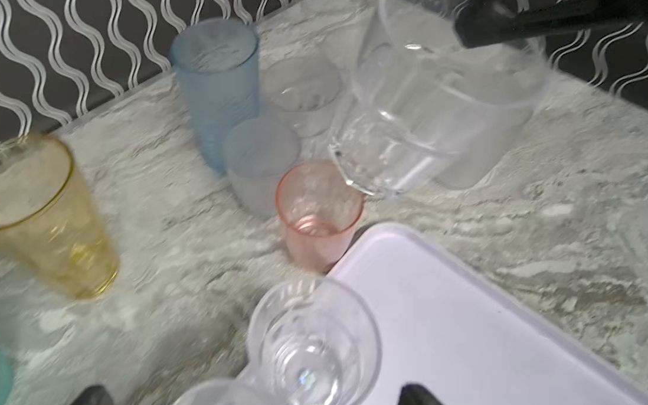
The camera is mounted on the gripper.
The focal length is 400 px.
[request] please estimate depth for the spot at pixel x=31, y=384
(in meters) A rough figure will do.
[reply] 0.30 meters
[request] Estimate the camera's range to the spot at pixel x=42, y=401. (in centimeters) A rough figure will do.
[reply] 30 centimeters
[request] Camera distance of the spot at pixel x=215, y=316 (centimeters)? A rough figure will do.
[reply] 35 centimeters
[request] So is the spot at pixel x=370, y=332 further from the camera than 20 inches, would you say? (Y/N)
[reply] N
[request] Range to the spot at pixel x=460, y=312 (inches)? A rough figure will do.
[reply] 15 inches
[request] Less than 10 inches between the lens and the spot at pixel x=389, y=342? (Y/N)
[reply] N
